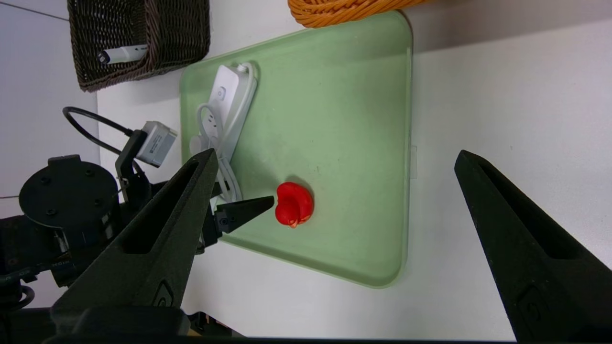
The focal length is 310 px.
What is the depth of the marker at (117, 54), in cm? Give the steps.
Actual size ≈ 6.0 cm
Endpoints: (96, 57), (146, 52)
Apparent size = √((146 - 96)² + (57 - 52)²) = 50 px
Distance = focal length · actual size / apparent size = 310 · 6.0 / 50 = 37.2 cm
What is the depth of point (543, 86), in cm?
22.3
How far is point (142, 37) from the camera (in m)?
0.57
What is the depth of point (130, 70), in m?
0.42
